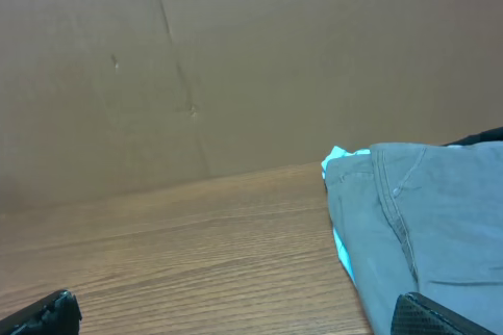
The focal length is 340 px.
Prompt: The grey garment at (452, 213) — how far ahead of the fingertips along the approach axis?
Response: Approx. 213 millimetres.

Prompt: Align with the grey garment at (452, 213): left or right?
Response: Right.

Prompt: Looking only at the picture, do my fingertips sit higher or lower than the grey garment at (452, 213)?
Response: Lower.

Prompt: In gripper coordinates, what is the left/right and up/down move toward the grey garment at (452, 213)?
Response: Right by 208 millimetres, down by 88 millimetres.

